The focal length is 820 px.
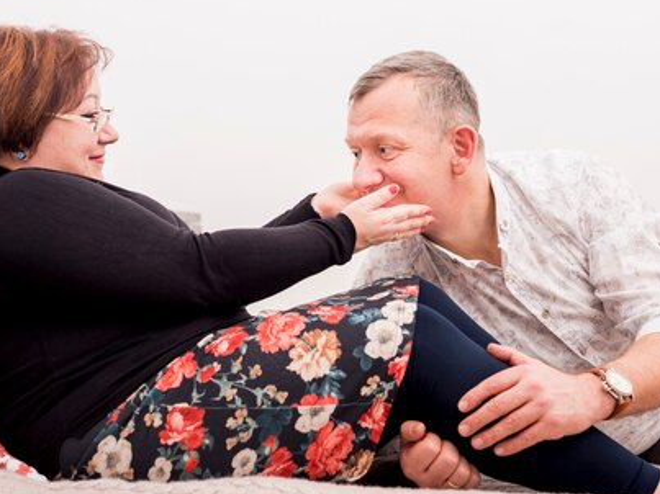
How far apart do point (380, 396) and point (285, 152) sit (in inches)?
61.5

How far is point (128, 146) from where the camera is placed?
2365mm

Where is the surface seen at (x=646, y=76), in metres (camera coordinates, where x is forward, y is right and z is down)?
(2.66, 1.02, -0.55)

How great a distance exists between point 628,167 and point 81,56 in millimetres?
1883

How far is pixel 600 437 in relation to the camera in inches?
45.2

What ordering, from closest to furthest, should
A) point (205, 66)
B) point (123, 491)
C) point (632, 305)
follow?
point (123, 491) < point (632, 305) < point (205, 66)

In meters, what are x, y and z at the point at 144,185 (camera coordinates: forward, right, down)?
(2.42, -0.55, -0.18)

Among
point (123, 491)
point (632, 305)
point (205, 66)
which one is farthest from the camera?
point (205, 66)

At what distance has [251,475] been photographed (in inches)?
43.1

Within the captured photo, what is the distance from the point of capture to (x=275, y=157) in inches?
101

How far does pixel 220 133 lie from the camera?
2508 millimetres

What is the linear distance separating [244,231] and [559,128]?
1756 millimetres

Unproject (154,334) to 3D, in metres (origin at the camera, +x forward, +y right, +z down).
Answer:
(1.19, -0.25, 0.13)

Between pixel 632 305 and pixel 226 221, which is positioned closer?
pixel 632 305

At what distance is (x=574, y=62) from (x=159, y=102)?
4.38ft

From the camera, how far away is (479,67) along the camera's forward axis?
8.77 feet

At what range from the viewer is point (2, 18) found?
204 cm

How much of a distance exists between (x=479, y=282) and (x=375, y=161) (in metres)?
0.32

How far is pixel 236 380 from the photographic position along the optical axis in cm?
110

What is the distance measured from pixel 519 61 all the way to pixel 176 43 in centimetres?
111

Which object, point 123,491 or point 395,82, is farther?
point 395,82

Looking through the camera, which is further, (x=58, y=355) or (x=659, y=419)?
(x=659, y=419)

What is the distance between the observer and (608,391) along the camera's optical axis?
1.19 m
